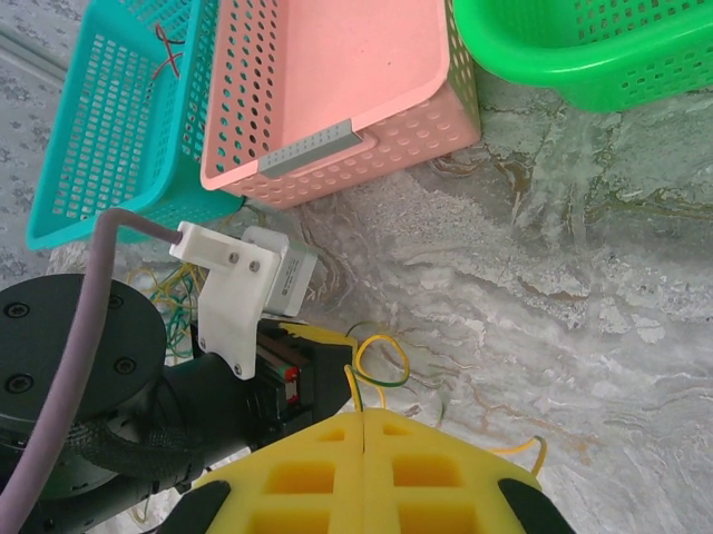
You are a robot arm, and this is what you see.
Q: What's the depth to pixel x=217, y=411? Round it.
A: Roughly 21 cm.
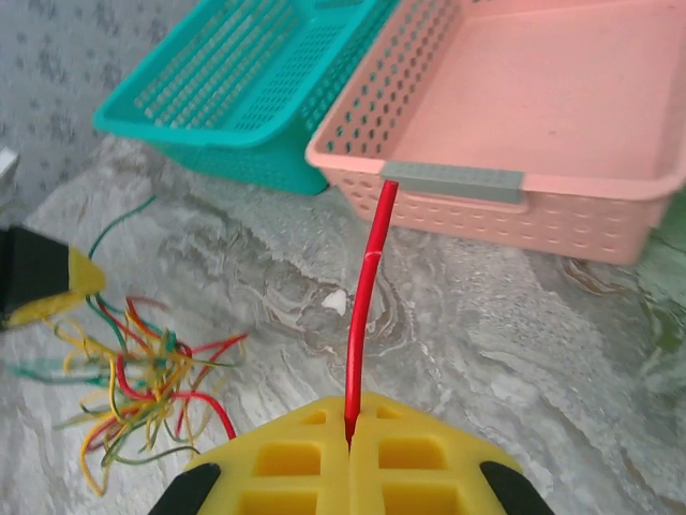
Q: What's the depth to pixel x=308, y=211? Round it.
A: Roughly 37 cm.
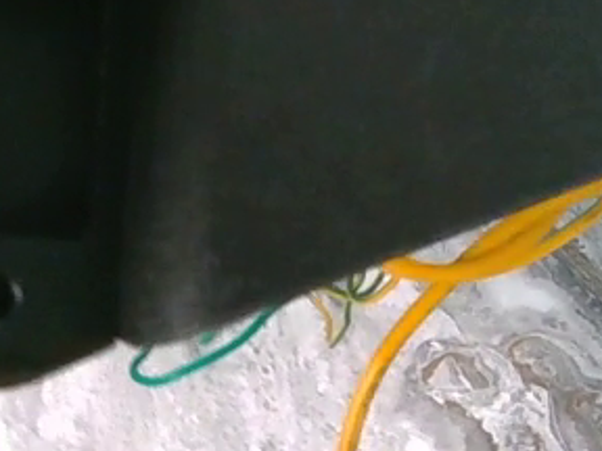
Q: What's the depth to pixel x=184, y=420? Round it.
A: Roughly 28 cm.
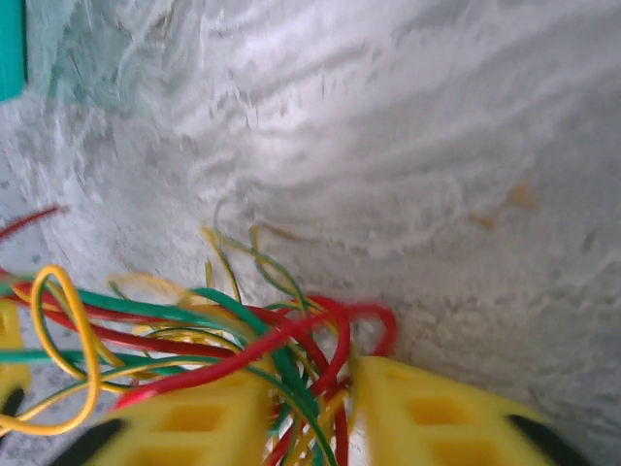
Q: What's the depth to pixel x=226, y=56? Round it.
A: Roughly 10 cm.
